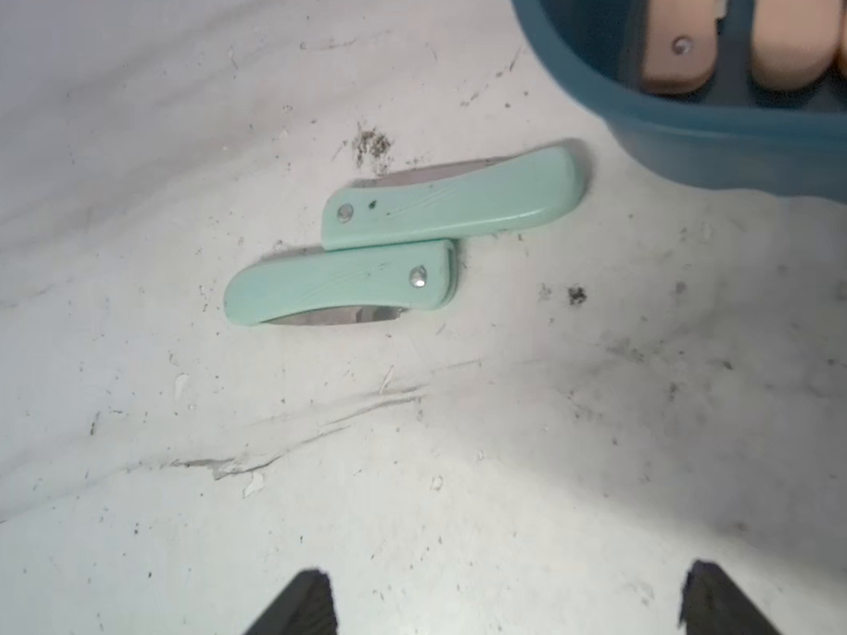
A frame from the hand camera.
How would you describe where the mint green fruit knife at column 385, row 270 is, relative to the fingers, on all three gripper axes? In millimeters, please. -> left: 41 mm, up: 12 mm and forward: 105 mm
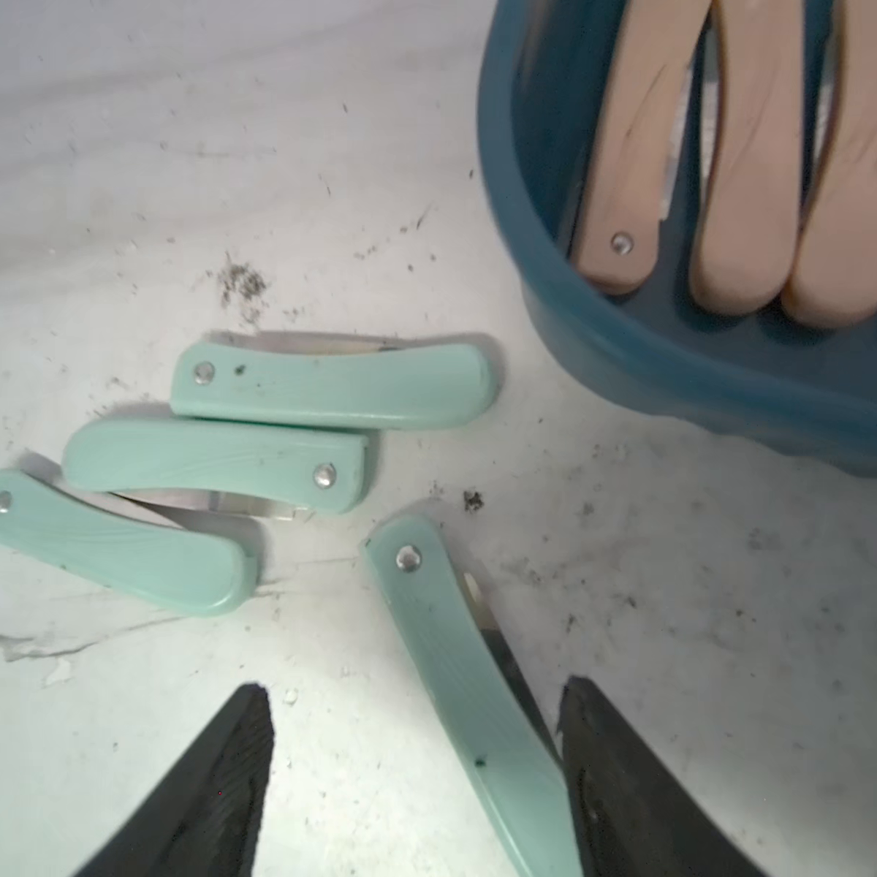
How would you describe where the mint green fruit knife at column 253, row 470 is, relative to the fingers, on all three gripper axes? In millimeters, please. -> left: 46 mm, up: 14 mm and forward: 61 mm
